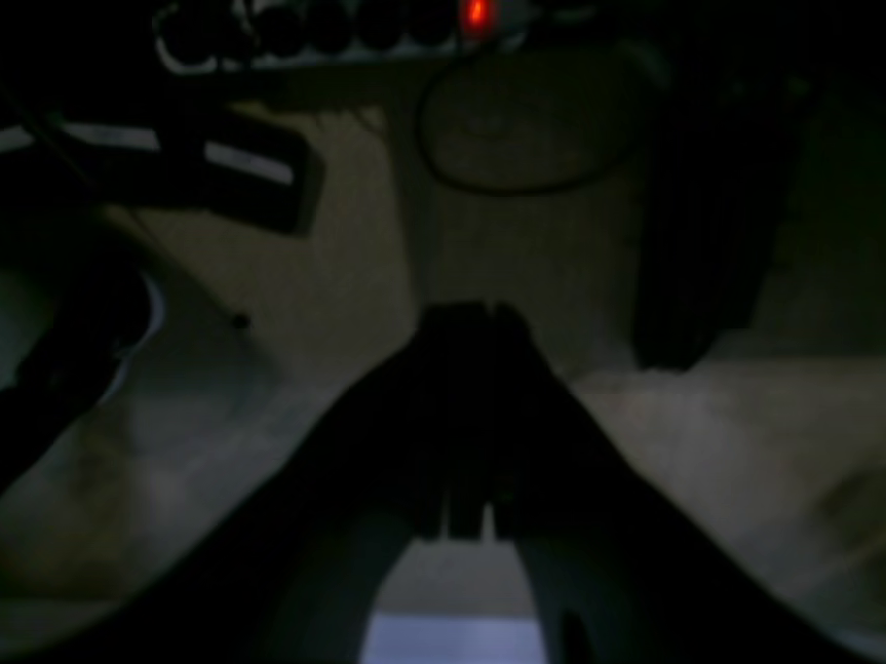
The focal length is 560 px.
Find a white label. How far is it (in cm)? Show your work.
Position in the image: (230, 157)
Edge pixels: (205, 149), (293, 176)
Span in the image = √((293 - 205)² + (176 - 149)²) = 92 px
True span ≈ 9.3 cm
Depth = focal length × true span / span in the image = 560 × 9.3 / 92 = 56.6 cm
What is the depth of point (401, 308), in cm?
73.7
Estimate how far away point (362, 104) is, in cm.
59.0
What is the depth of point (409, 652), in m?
1.163
